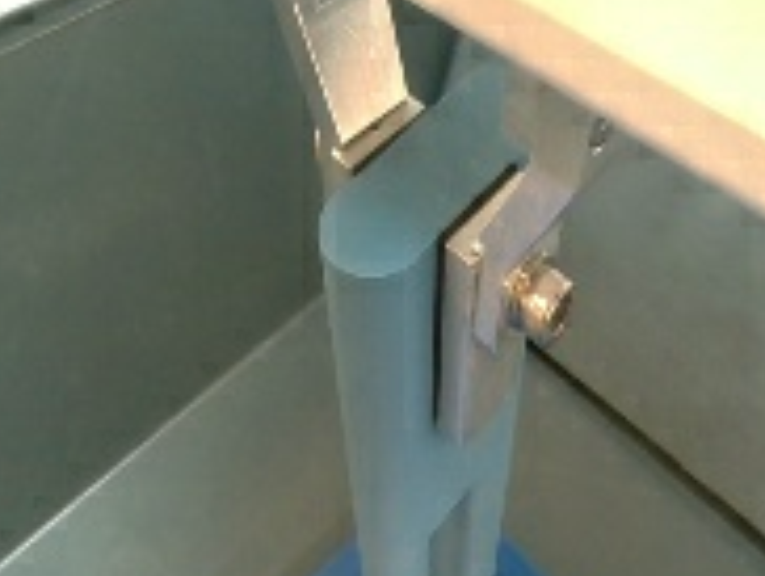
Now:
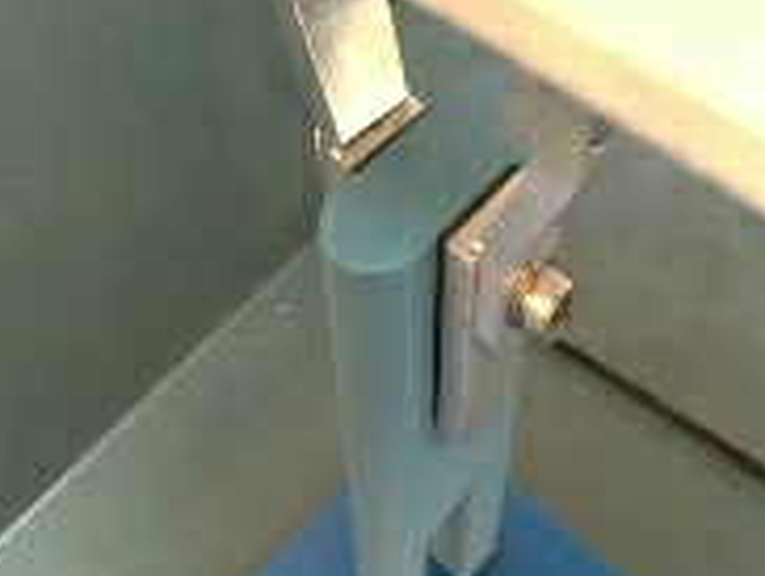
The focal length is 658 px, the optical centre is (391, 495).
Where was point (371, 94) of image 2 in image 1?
moved
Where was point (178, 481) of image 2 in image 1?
[218, 487]
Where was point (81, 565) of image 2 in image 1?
[127, 556]
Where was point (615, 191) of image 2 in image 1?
[650, 255]
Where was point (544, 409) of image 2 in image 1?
[564, 457]
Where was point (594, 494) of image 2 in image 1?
[604, 548]
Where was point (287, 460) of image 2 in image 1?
[319, 478]
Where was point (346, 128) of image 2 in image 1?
moved
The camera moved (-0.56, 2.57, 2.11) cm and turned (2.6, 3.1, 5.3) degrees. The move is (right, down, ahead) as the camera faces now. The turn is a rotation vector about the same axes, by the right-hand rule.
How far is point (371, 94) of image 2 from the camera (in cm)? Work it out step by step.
Same point in image 1: it moved, so can't triangulate
Estimated depth ~ 12.7 cm
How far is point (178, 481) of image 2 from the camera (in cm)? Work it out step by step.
Same point in image 1: (218, 487)
Lens distortion: small
Corrected for the turn = (218, 487) rotated by (-2.6, -3.1, -5.3) degrees = (181, 535)
Parallax in y = 535 - 481 = 54 px
Pixels from centre = 535 - 495 = 40 px
Depth = (focal length * move down - pixels from centre * move ahead) / parallax = (658 * 2.57 - 40 * 2.11) / 54 = (1691.06 - 84.4) / 54 = 1606.66 / 54 = 29.8 cm
